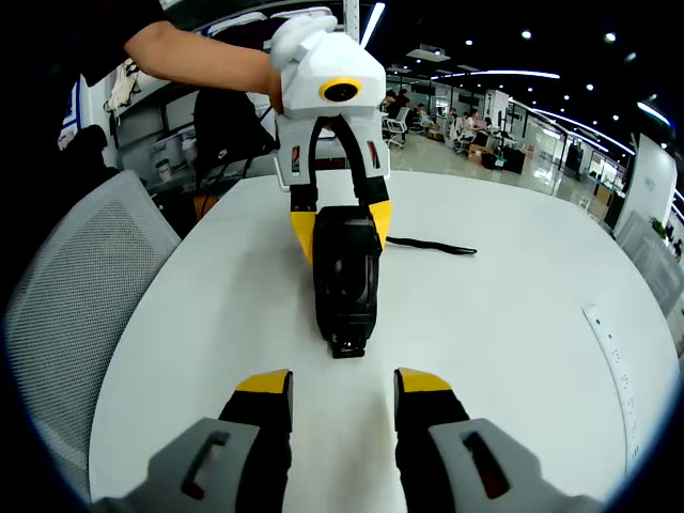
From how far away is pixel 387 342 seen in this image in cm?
16.9

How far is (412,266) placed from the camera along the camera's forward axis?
0.24 metres

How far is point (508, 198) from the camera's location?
0.42 m

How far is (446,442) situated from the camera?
0.158 ft

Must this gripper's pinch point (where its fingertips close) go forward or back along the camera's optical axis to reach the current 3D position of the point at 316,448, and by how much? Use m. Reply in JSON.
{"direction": "back", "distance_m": 0.018}

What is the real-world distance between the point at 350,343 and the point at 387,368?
1.34 inches

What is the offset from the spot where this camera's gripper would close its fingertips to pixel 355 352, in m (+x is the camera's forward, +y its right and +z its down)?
(0.030, 0.002, 0.002)

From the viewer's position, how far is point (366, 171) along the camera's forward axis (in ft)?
0.58

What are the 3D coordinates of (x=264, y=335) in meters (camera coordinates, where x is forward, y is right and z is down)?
(0.174, -0.068, 0.059)

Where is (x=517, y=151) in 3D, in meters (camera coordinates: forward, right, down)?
(3.310, 3.621, -2.393)

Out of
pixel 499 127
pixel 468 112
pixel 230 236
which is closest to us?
pixel 230 236

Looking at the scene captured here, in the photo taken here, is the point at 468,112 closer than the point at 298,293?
No

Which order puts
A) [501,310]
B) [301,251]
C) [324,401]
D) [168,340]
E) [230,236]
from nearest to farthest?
[324,401] → [168,340] → [501,310] → [301,251] → [230,236]

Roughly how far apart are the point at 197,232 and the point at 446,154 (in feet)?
16.15

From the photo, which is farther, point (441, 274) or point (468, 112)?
point (468, 112)

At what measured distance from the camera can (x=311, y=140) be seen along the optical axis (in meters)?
0.17

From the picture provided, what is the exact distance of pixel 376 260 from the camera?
14.4 cm

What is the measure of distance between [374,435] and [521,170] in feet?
18.03

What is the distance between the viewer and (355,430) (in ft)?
0.39

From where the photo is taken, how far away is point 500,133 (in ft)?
11.61

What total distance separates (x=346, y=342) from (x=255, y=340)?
7.7 centimetres

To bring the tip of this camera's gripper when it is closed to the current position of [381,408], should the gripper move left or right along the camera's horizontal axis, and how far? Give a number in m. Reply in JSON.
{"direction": "right", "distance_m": 0.019}

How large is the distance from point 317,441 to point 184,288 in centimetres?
21.4

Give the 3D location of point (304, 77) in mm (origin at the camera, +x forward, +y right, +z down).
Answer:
(103, -26, -115)

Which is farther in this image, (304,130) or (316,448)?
(304,130)

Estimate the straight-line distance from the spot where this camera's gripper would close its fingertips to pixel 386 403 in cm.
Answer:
4.0

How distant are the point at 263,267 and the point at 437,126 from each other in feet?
20.75
